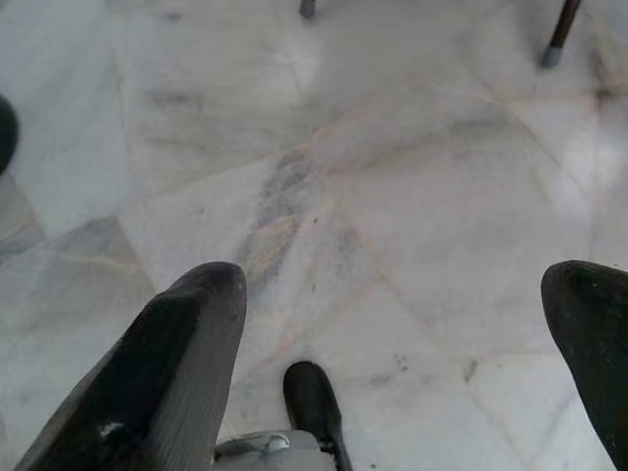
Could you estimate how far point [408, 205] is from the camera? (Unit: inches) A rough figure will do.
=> 27 inches
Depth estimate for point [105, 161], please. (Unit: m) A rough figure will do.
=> 0.81 metres
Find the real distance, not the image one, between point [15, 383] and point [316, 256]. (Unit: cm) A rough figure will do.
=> 54 centimetres
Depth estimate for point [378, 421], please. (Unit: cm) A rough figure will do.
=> 63 centimetres
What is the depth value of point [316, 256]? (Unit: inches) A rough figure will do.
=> 27 inches
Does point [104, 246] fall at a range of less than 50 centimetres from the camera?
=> Nope
